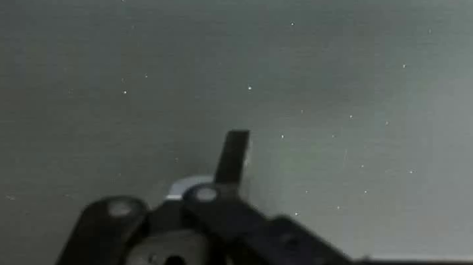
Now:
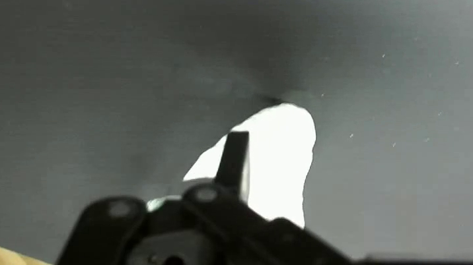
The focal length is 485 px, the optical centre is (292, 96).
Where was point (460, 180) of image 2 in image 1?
[418, 212]
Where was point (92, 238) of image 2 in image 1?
on the gripper
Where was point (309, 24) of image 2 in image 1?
[203, 134]
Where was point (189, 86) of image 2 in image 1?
hidden
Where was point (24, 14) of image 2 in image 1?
out of view
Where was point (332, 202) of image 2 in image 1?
out of view
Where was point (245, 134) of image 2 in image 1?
on the gripper
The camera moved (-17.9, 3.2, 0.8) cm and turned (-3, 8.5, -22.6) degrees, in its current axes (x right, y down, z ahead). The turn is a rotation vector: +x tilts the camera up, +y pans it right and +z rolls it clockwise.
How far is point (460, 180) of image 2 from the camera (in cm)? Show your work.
Same point in image 1: (418, 212)
Lens distortion: small
Corrected for the turn = (418, 212) rotated by (3, -8.5, 22.6) degrees = (297, 208)
Disparity in x = 297 − 460 = -163 px
Pixels from centre = 297 − 292 = 5 px
Depth = (focal length × move right − pixels from centre × move ahead) ÷ disparity = (485 × (-17.9) − 5 × 0.8) ÷ (-163) = (-8681.5 − 4) ÷ (-163) = -8685.5 ÷ (-163) = 53.3 cm
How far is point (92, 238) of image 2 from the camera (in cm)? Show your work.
Same point in image 1: it moves with the camera, so can't triangulate
Estimated depth ≈ 9.7 cm
